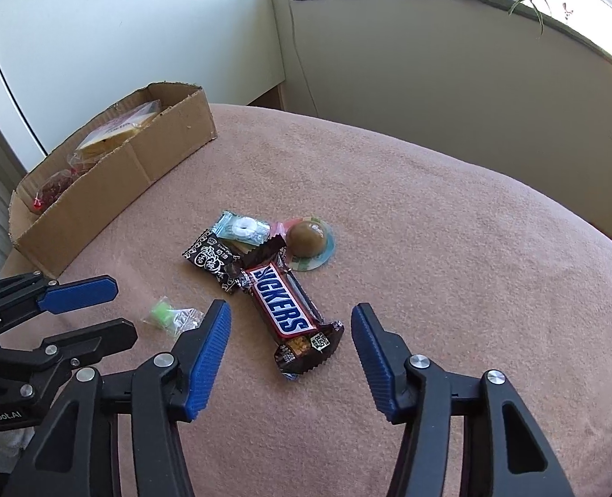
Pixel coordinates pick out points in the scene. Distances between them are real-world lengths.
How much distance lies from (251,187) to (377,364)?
18.7 centimetres

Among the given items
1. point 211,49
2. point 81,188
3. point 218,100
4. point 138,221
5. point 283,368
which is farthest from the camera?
point 218,100

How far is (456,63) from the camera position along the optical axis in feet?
1.367

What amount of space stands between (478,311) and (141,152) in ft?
1.000

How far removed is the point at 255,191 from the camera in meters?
0.227

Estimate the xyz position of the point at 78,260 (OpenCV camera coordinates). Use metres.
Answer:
(-0.219, 0.015, 0.199)

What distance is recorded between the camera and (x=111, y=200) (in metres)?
0.214

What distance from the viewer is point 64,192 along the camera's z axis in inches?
6.45

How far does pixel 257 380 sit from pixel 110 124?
32.3 cm

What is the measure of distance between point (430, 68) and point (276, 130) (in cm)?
43.7

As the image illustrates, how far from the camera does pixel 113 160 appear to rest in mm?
194

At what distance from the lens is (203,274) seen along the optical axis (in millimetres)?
184

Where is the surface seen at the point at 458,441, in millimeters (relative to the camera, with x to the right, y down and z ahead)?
(85, 106, 105)

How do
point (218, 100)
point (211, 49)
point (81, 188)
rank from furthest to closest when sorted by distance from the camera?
point (218, 100)
point (211, 49)
point (81, 188)

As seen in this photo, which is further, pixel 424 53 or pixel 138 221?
pixel 424 53

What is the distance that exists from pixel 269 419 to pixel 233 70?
0.651m

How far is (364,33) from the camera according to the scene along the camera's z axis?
1.531 feet

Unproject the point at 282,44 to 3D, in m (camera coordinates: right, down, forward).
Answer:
(-0.053, -0.541, 0.582)

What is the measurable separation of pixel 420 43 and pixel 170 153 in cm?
54.0

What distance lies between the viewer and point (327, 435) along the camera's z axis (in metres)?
0.120

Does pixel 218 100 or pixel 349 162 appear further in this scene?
pixel 218 100

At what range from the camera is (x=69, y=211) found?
17.6 centimetres

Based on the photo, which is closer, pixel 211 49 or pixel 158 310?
pixel 158 310
